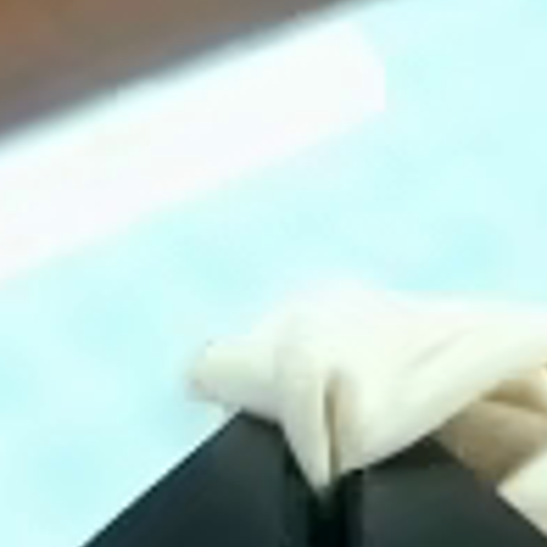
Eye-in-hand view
Along the camera's viewing axis, pixel <181, 164> is 0.871 m out.
The z-distance from the camera to pixel <320, 248> is 0.841 m.
The distance from pixel <153, 175> to pixel <460, 136> is 0.216 m.
Relative to the camera, pixel <332, 131> sits at a depth of 0.908 m.
Looking through the camera, pixel <432, 214> is about 0.870 m away.
Along the camera's viewing axis, pixel <153, 175> is 0.861 m out.
A straight line from pixel <320, 248> to pixel <432, 214> would be 0.083 m long.
The vector from pixel <181, 164> to pixel <253, 192> has a length of 0.051 m.
